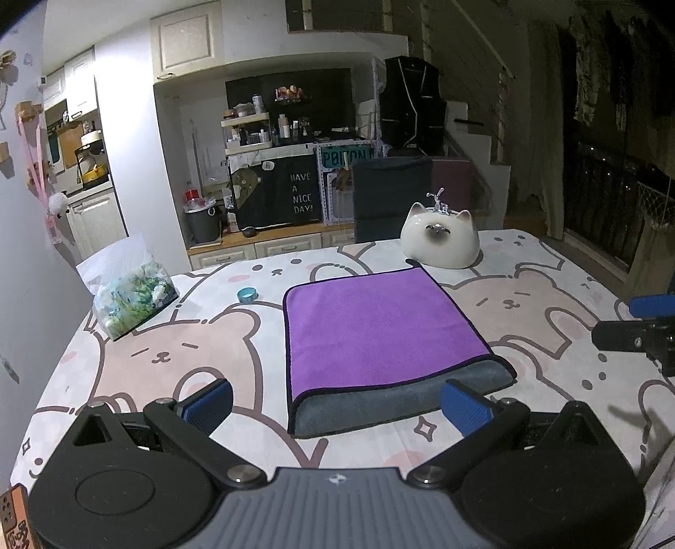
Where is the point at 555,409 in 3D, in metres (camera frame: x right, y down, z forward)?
(0.291, 0.134, 0.331)

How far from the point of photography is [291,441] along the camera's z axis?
340mm

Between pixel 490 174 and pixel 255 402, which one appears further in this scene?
pixel 490 174

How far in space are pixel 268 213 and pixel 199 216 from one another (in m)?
0.509

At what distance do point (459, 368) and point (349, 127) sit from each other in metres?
2.328

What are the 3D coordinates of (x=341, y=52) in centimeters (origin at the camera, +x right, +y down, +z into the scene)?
(2.9, -165.5, 154.5)

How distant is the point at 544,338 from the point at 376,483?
51.0cm

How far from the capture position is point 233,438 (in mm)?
344

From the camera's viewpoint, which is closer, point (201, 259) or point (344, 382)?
point (344, 382)

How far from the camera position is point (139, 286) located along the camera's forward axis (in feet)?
1.780

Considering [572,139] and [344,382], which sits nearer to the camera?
[344,382]

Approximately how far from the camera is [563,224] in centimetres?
246.0

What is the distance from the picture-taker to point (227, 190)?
2.196 meters

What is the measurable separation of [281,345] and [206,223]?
1964 mm

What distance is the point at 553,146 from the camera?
7.136ft

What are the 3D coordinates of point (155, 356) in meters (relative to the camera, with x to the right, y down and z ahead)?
(-0.306, 0.080, 0.467)

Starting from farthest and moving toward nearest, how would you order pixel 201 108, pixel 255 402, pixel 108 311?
1. pixel 201 108
2. pixel 108 311
3. pixel 255 402

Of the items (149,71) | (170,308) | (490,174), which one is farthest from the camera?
(490,174)

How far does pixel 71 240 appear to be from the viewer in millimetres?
861

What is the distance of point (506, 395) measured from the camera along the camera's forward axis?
0.365 metres

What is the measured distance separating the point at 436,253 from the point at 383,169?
2.543ft

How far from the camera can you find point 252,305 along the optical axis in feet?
1.877

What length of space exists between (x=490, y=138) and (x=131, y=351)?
259.3 cm
